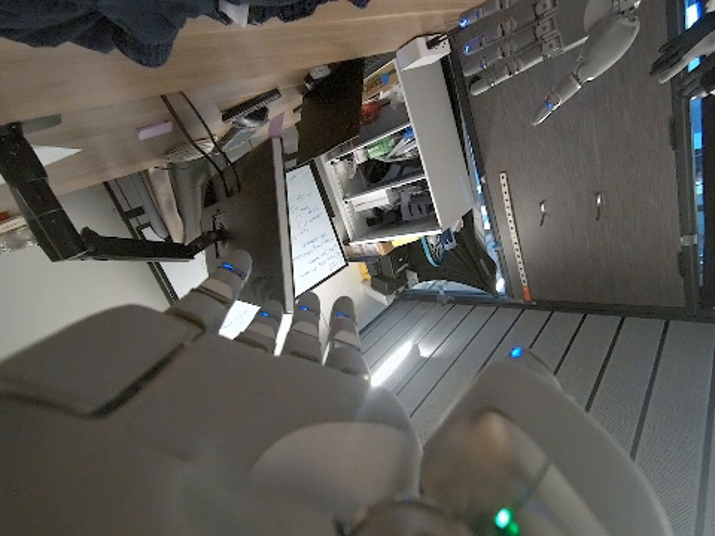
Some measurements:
Let me know the depth of point (37,54). A rough figure will do.
0.3 m.
Check whether point (279,82) lies at a greater depth than point (49,195). (Y/N)
Y.
Check whether the distance from the camera to point (42,320) exceeds 0.74 m. (Y/N)
Y.
